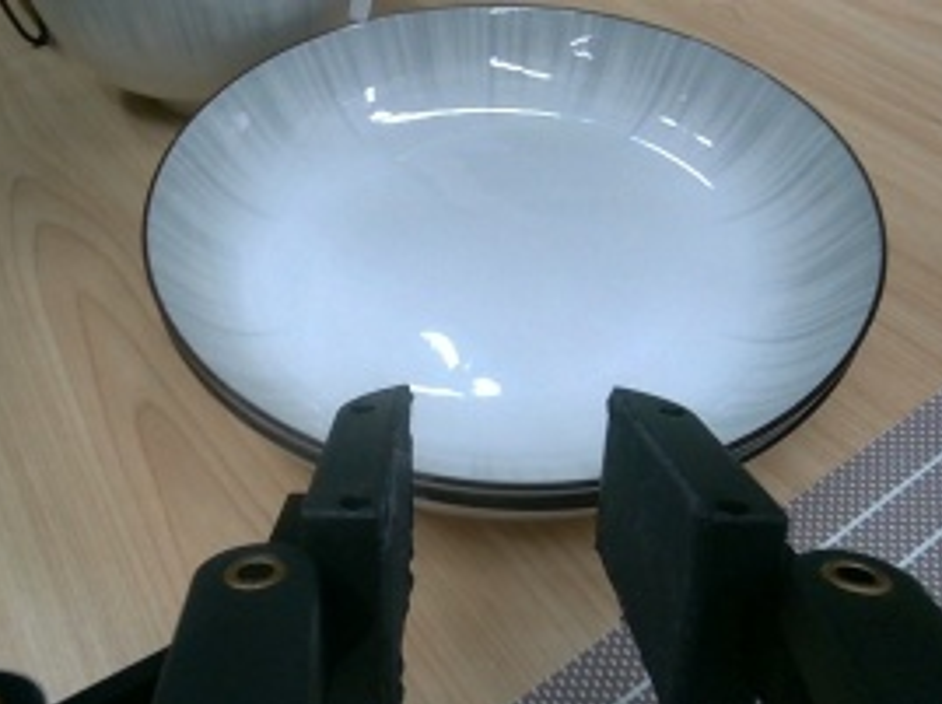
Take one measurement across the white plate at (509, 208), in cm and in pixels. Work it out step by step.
Real size ~ 16.8 cm
Opposite edges: (148, 259), (884, 259)
Size in pixels = 884 - 148 = 736 px
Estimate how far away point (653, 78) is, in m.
0.234
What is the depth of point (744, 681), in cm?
7.7
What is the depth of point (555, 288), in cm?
20.9
